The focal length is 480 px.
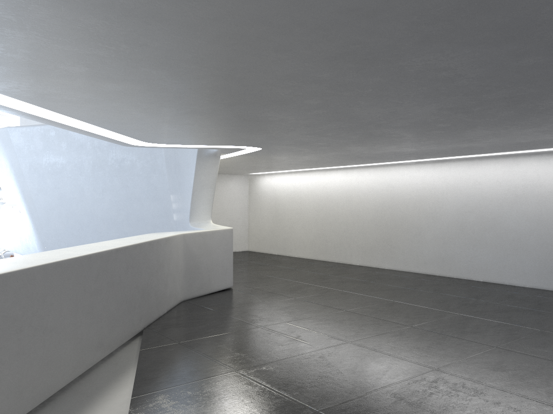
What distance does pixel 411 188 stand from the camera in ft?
55.4

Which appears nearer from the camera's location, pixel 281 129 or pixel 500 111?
pixel 500 111

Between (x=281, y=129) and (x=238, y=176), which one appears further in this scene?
(x=238, y=176)

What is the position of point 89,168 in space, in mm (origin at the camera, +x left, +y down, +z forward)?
(7445, -1536, 19055)

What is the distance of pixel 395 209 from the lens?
1741cm

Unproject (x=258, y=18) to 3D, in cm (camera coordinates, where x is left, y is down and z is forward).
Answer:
(14, -149, 377)

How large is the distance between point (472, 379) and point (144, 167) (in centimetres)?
1414

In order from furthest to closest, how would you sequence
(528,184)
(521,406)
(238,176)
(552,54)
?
1. (238,176)
2. (528,184)
3. (521,406)
4. (552,54)

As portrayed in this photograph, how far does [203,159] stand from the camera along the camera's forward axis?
554 inches

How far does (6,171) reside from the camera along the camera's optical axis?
72.2 ft

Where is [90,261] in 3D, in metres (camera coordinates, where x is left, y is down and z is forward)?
(2.73, 0.80, 7.05)

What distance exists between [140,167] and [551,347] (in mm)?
14396

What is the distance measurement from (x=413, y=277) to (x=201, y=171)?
25.1 feet

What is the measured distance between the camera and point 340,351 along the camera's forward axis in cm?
782

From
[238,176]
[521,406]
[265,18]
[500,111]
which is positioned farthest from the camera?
[238,176]

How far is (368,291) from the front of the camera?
518 inches

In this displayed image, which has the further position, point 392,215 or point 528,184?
point 392,215

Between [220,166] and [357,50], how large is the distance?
14.5 metres

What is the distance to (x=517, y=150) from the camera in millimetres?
12775

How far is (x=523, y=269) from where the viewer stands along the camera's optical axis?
1394cm

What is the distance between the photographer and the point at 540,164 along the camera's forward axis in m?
13.6

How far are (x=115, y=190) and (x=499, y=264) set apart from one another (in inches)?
541

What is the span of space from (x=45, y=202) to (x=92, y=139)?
12.1ft
